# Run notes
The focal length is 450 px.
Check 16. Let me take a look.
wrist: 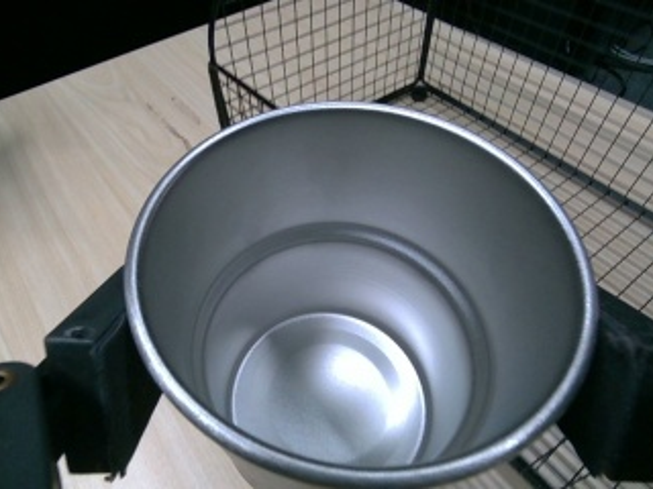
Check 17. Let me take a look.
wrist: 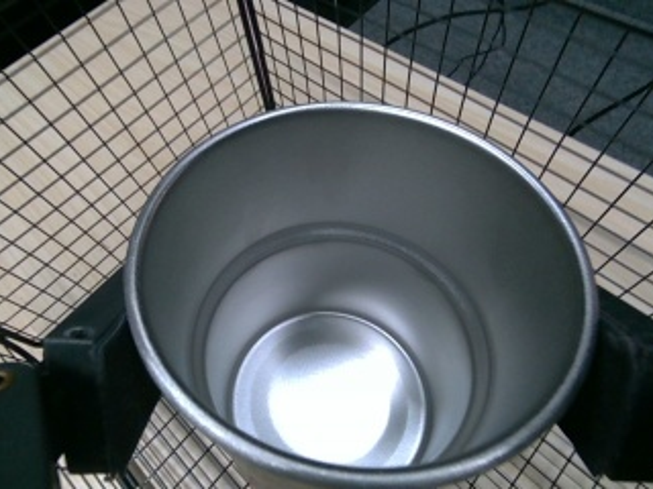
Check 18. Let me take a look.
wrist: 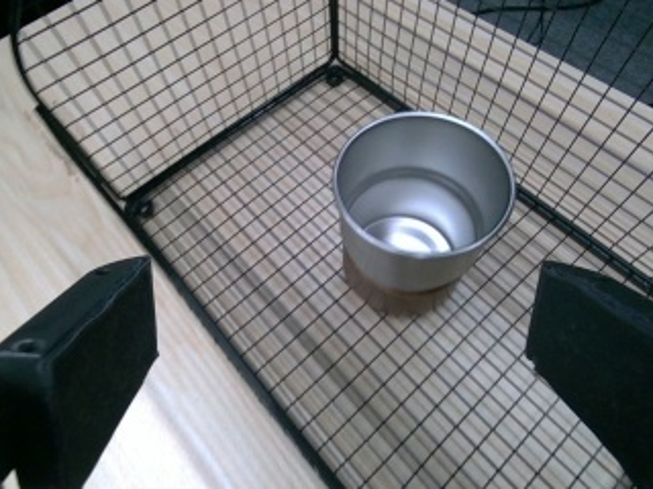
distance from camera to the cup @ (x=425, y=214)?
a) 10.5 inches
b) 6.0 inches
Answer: a)
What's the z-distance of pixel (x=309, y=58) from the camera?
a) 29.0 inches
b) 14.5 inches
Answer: b)
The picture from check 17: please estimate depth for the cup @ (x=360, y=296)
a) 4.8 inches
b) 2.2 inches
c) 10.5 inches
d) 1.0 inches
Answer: a)
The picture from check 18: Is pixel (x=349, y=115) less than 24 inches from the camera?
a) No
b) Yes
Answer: b)
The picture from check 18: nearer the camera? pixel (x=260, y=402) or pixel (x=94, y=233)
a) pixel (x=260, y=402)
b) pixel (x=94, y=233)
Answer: a)
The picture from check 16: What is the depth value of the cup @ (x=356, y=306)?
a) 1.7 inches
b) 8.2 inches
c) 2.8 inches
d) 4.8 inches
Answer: d)
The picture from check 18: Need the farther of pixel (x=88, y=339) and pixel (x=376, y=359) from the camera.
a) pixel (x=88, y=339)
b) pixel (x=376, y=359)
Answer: b)
